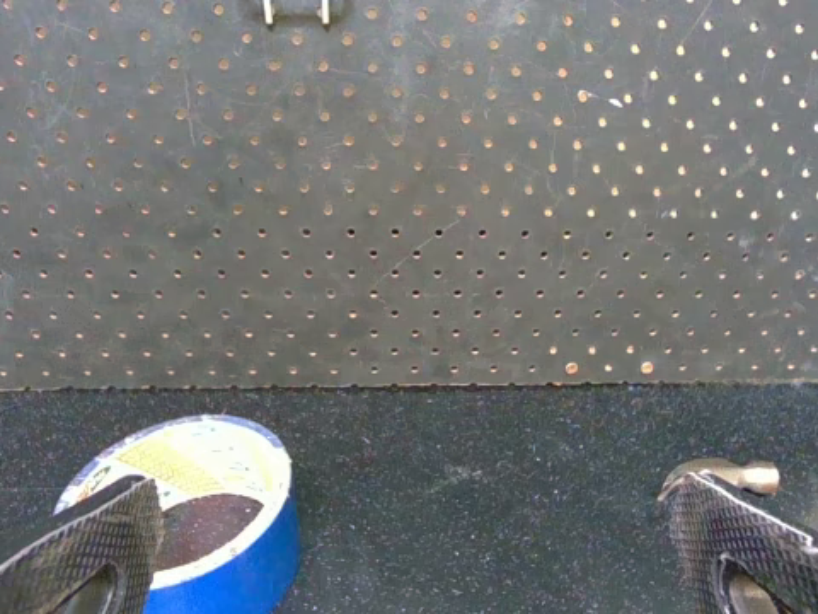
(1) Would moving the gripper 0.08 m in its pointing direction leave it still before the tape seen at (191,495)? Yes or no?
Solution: yes
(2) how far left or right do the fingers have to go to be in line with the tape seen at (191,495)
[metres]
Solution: 0.118 m left
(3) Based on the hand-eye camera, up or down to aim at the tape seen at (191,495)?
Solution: down
